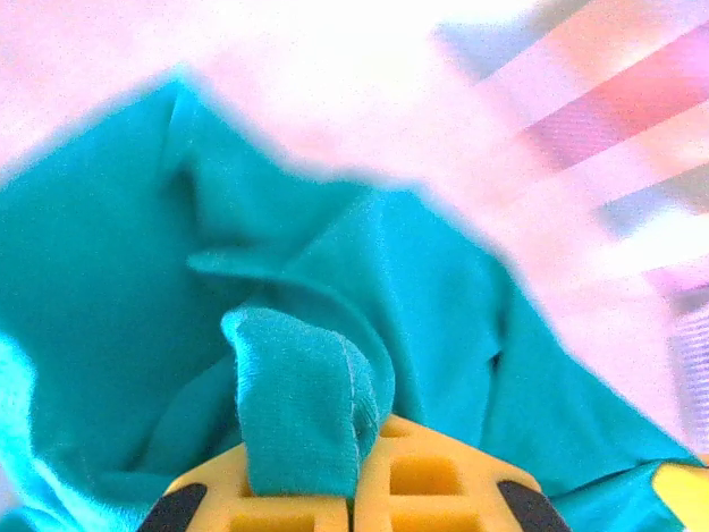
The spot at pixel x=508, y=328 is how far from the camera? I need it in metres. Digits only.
0.240
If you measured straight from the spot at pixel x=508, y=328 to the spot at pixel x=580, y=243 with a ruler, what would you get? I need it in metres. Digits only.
0.377
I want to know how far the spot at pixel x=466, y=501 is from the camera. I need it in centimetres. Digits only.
5.9
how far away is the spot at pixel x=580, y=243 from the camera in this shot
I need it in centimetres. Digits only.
55.5
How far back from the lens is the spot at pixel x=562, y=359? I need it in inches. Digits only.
9.3
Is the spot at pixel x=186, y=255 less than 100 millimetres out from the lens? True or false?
False
